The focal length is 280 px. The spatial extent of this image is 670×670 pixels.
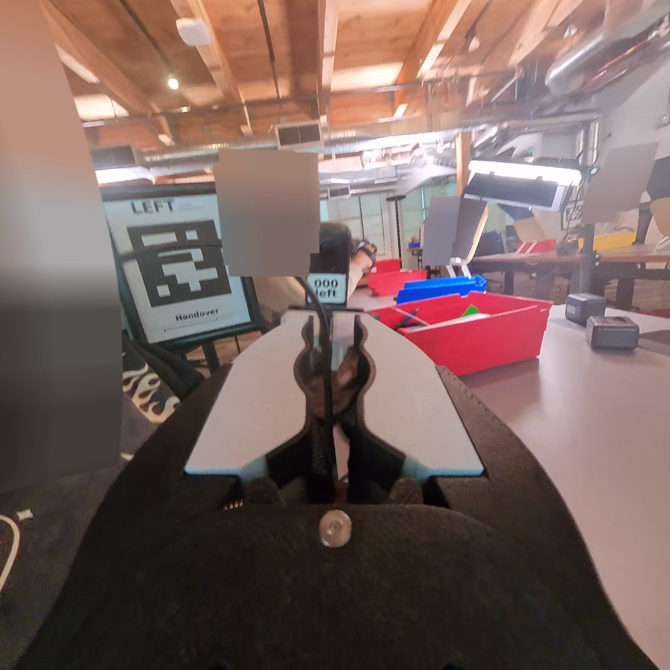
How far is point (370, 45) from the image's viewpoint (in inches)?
136.15

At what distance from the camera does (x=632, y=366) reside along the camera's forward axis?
447 mm

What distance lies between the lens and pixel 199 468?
0.06 m

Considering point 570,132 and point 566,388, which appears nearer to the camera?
point 566,388

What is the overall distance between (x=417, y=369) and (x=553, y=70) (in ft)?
17.16

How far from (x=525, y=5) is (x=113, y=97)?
4822 mm

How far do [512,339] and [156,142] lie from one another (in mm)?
5516

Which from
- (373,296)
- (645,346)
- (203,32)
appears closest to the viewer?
(645,346)

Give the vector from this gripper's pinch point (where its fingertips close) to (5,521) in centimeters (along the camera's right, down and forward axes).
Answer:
(-19.6, 11.9, 2.2)

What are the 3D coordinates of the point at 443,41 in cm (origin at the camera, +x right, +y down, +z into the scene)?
(118.6, -321.0, 307.7)

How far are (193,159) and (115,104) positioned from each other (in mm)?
976

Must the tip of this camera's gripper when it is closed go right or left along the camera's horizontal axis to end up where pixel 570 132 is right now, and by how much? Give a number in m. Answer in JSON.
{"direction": "right", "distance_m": 3.807}

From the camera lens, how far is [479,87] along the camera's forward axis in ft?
13.60

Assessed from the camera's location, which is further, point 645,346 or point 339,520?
point 645,346

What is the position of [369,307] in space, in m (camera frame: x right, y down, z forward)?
(0.150, -0.119, 1.237)

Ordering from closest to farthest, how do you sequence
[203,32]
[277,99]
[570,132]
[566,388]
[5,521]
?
[5,521] → [566,388] → [203,32] → [277,99] → [570,132]

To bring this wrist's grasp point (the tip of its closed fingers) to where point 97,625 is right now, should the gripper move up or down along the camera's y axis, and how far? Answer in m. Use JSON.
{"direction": "down", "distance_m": 0.049}

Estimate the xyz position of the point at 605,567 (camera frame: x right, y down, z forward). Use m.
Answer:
(0.189, 0.162, 0.197)

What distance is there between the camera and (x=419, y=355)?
100mm

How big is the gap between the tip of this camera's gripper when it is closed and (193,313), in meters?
0.52

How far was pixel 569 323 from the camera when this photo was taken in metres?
0.67

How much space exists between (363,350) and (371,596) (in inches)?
2.73

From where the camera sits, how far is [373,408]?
0.08 metres

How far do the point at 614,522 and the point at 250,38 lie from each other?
4.66 m

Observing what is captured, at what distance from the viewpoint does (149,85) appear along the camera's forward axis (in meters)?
3.55

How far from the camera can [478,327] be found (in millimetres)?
458

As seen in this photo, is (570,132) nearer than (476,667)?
No
